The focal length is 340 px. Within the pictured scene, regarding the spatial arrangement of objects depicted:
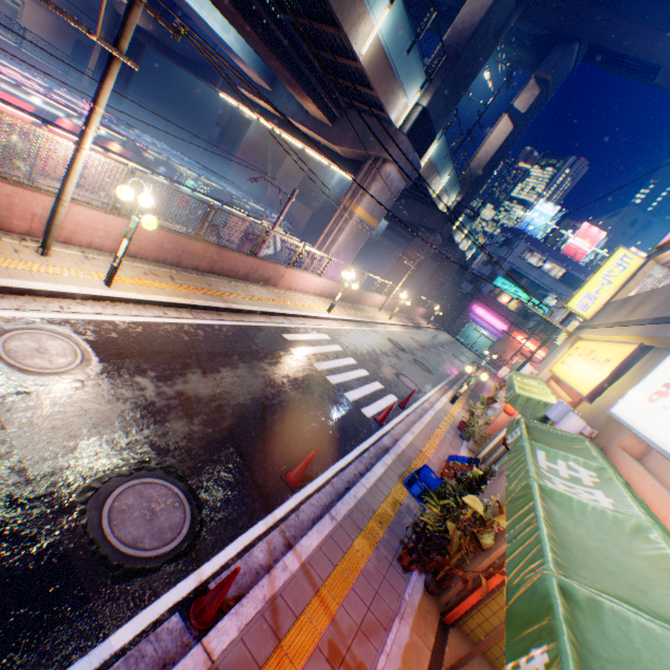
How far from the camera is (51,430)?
14.4 ft

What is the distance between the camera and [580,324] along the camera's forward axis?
12069 millimetres

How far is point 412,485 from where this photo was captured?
7.82 metres

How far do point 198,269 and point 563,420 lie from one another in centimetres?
1056

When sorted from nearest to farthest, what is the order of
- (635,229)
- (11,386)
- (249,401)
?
(11,386), (249,401), (635,229)

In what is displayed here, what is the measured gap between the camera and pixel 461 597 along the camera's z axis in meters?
5.27

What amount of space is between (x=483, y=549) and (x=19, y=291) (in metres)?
8.86

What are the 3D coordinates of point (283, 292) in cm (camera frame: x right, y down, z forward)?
(-231, -193, 1521)

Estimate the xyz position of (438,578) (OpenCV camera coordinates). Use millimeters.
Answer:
(1719, 4045, 5614)

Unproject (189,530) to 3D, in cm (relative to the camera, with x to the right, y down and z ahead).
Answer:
(-190, 255, 440)

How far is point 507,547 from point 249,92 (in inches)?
1055

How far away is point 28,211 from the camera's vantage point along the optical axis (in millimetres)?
6891

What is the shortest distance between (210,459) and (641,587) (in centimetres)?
524

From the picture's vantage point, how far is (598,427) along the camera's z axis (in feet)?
17.7

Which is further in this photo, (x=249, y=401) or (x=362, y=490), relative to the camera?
(x=249, y=401)

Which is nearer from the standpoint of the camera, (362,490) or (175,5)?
(362,490)

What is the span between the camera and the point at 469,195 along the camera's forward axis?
1196 inches

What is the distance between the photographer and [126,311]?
7466 millimetres

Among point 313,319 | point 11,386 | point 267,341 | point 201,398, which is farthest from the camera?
point 313,319

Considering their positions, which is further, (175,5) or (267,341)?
(175,5)

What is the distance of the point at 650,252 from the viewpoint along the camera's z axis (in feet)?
37.2

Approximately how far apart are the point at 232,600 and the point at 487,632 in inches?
160

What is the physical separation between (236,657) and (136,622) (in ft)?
3.50
